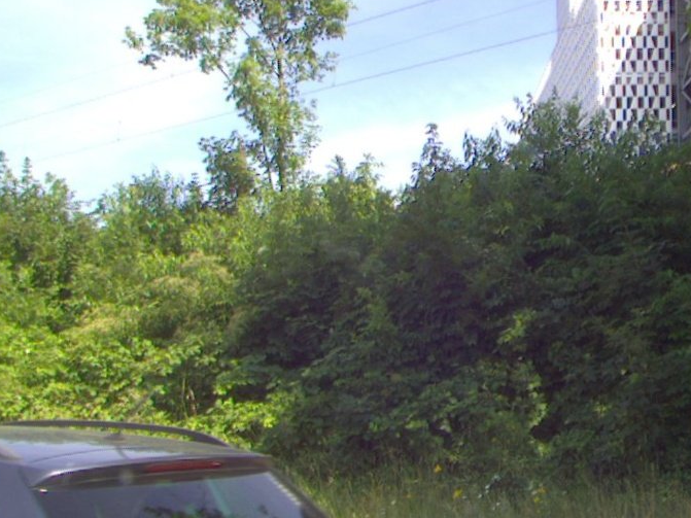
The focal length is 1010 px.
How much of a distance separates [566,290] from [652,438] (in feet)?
7.26

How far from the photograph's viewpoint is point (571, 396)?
35.8 feet

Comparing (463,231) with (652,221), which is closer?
(652,221)

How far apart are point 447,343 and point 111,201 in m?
14.5

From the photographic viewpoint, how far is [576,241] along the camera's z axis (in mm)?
13039

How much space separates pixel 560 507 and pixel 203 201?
13.9 meters

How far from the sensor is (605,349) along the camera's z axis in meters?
11.6

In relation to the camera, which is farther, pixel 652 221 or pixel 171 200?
pixel 171 200

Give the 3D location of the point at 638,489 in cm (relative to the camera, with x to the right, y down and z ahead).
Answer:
(289, 217, 956)

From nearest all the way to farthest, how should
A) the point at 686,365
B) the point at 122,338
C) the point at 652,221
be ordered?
the point at 686,365
the point at 652,221
the point at 122,338

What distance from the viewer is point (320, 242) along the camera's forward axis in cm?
1326

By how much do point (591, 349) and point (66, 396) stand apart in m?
6.71

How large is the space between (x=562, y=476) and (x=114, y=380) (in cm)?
637

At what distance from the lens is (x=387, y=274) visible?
12.9m

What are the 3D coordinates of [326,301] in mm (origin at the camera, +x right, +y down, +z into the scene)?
(-231, 551, 13608)

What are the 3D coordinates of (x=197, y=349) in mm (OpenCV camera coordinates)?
(-1800, 1091, 12622)

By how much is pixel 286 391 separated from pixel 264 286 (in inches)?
74.6

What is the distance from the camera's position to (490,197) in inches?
586

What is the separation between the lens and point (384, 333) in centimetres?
1162

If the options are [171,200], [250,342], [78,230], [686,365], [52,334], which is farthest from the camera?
[78,230]

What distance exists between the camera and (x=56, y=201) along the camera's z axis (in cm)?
2334

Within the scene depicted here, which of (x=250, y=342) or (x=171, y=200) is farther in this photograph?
(x=171, y=200)

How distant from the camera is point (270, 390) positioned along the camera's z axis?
1325cm
